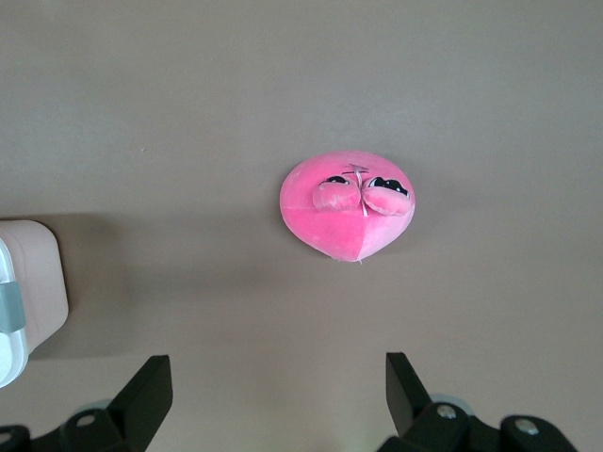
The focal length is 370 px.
<question>Point [143, 374] is how far from the camera?
(A) 10.8 cm
(B) 16.0 cm</question>
<answer>B</answer>
<question>Which is farther away in this picture, point [326, 93] or point [132, 387]?
(A) point [326, 93]
(B) point [132, 387]</question>
<answer>A</answer>
<question>How far does the camera sit from point [271, 84]?
(A) 35.9 cm
(B) 55.1 cm
(C) 84.6 cm
(D) 129.7 cm</question>
<answer>B</answer>
<question>Report the depth value at point [233, 236].
(A) 38.5 cm
(B) 92.8 cm
(C) 59.7 cm</question>
<answer>C</answer>
<question>How far is point [288, 56] from where the picture was taken?
(A) 54.3 cm
(B) 28.8 cm</question>
<answer>A</answer>
<question>Tell me the distance from the camera to point [431, 254].
(A) 59.6 cm
(B) 41.9 cm
(C) 84.6 cm</question>
<answer>A</answer>
<question>Any idea how far point [326, 93] is from point [431, 254]?
(A) 30.6 cm
(B) 48.8 cm</question>
<answer>A</answer>
